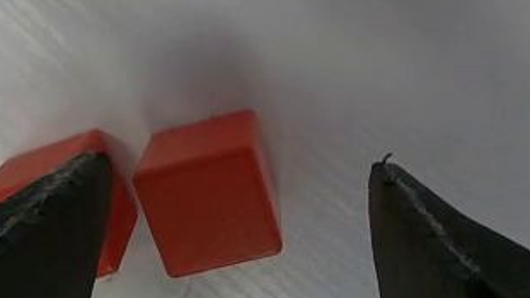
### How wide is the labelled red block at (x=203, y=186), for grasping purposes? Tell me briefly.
Around 3.0 centimetres across.

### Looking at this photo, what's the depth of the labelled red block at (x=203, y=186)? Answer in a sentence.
I'd say 15.7 centimetres.

